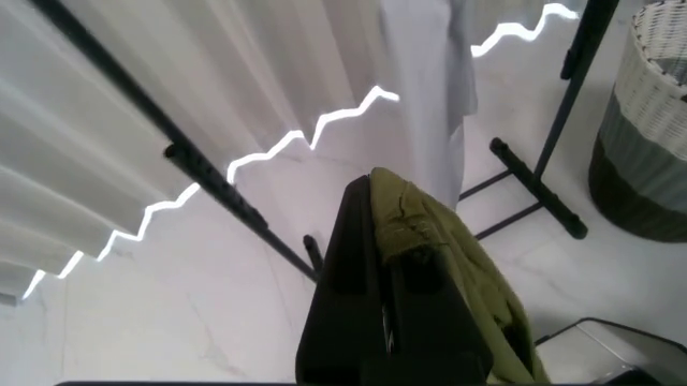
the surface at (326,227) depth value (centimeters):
116
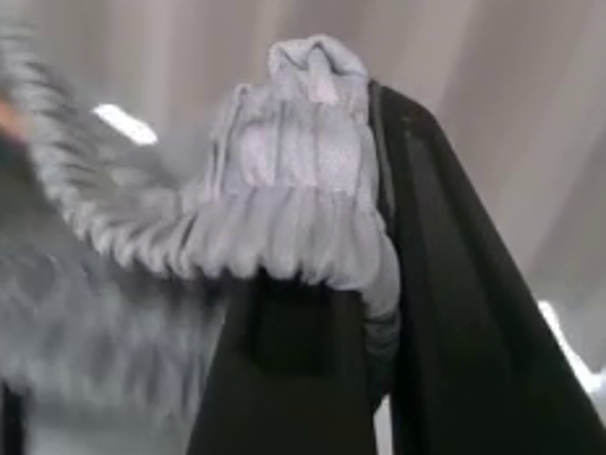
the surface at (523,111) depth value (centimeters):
109
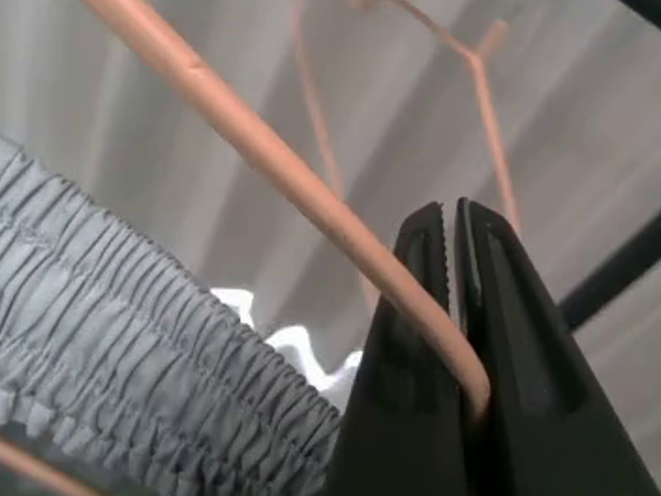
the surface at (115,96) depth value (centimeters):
113
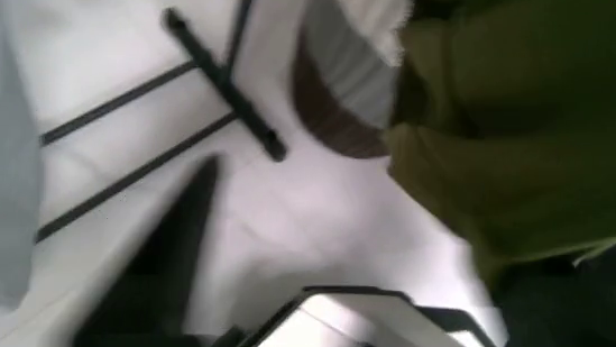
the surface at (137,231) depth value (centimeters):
65
